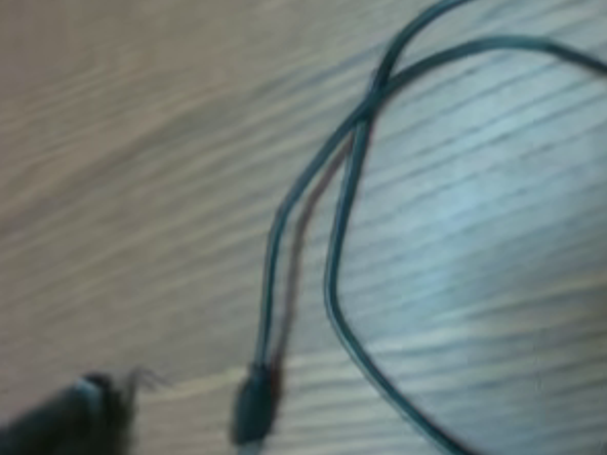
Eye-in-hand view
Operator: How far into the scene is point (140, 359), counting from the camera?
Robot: approx. 327 millimetres
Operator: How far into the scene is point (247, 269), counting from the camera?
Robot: approx. 306 millimetres
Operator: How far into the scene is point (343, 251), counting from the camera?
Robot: approx. 289 millimetres
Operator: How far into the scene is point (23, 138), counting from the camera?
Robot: approx. 347 millimetres
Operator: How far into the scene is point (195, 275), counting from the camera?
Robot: approx. 315 millimetres
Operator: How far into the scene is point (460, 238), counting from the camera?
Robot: approx. 270 millimetres
